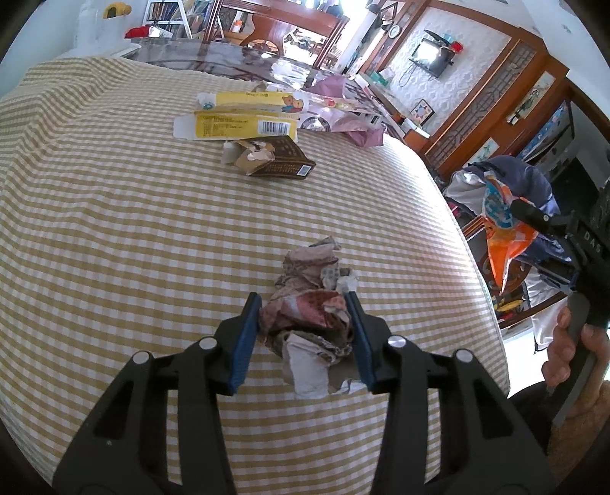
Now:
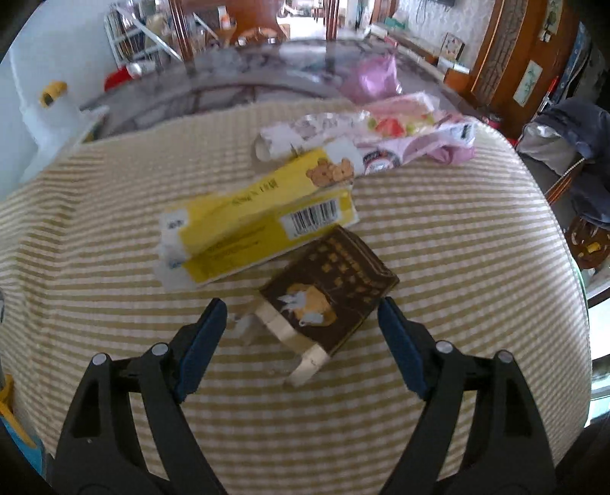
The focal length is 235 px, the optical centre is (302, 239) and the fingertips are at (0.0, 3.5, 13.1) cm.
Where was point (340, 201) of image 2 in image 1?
[290, 126]
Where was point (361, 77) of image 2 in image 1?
[323, 84]
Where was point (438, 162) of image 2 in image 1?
[355, 143]
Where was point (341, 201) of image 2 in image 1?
[290, 126]
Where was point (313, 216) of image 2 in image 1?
[274, 128]
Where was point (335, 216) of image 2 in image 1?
[285, 132]
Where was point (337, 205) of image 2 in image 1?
[288, 127]
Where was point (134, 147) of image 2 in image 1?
[162, 75]
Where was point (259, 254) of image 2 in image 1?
[239, 134]
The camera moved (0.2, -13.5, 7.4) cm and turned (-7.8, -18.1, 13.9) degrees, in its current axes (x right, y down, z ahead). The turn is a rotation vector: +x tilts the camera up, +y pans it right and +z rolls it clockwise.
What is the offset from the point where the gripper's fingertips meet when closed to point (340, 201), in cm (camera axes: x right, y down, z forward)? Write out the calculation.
In image 1: (290, 126)
Lens distortion: too large to triangulate
Estimated depth ≈ 14.4 cm
Right of the camera = (x − centre x) × depth / focal length = (340 − 302) × 14.4 / 235 = 2.3 cm
Down from the camera = (y − centre y) × depth / focal length = (201 − 239) × 14.4 / 235 = -2.3 cm
Offset = (right, down, depth) − fingertips = (2.3, -2.3, 14.4) − (0.0, 3.5, 13.1) = (2.3, -5.8, 1.3) cm
Is that point where the fingertips would close? no
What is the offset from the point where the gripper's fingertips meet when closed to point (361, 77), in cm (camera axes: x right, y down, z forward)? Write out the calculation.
In image 1: (323, 84)
Lens distortion: too large to triangulate
Estimated depth ≈ 17.9 cm
Right of the camera ≈ 5.6 cm
Down from the camera ≈ -15.4 cm
Offset = (right, down, depth) − fingertips = (5.6, -15.4, 17.9) − (0.0, 3.5, 13.1) = (5.6, -18.9, 4.8) cm
Is that point where the fingertips would close? no
